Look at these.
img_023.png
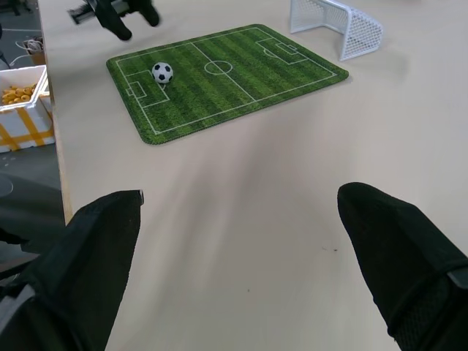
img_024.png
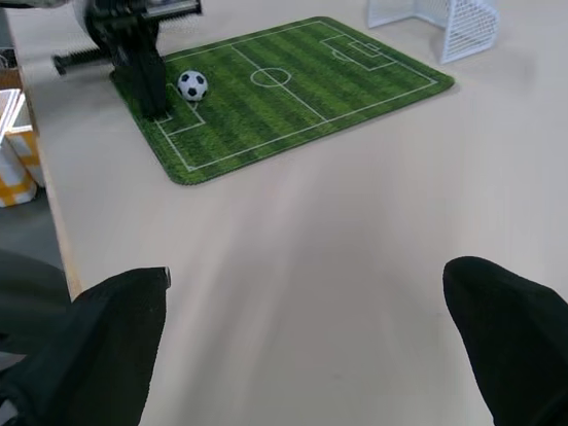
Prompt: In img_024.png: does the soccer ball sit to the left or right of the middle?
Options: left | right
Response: left

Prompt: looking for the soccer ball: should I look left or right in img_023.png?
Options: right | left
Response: left

